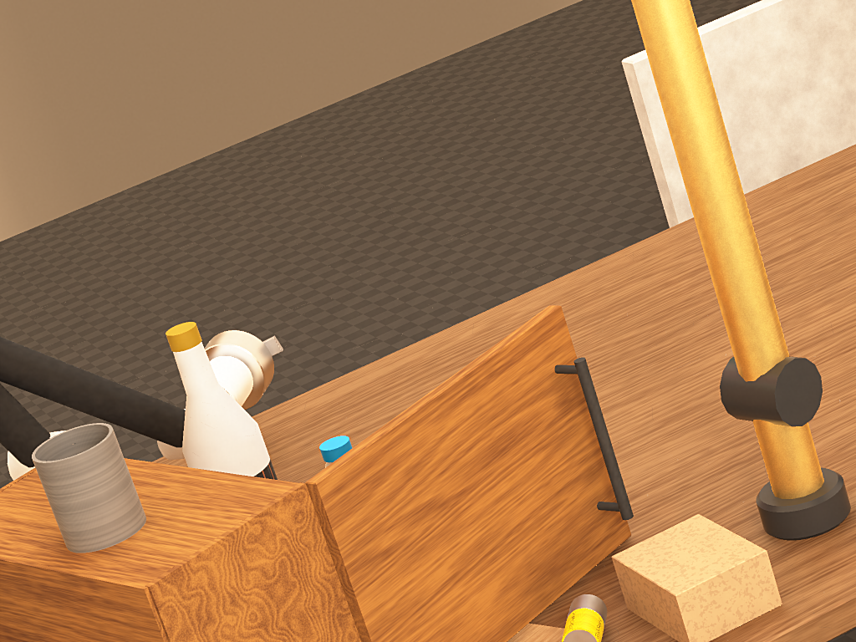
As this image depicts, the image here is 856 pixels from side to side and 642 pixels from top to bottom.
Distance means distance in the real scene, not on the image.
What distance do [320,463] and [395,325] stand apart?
2283 millimetres

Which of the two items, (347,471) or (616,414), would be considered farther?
(616,414)

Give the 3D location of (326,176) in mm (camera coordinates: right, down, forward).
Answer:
(-251, -356, 6270)

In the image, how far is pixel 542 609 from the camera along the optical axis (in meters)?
2.29

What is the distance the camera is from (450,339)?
3.04 m

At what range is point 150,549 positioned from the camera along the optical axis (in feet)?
6.76

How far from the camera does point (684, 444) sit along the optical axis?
254.8 centimetres

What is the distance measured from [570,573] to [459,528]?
15.7 centimetres

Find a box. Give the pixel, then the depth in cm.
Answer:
[696,580], 214.1 cm

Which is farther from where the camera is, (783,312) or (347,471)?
(783,312)

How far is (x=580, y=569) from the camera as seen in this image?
2.33m

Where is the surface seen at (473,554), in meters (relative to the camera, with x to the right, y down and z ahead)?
(0.040, 0.204, 2.223)

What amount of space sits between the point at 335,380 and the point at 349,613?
3.021ft

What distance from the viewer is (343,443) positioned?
7.989 ft

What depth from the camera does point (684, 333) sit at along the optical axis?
2829 mm

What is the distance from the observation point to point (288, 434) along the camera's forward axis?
9.556 ft

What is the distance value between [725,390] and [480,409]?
0.22 metres

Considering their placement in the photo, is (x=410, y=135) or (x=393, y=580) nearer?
(x=393, y=580)
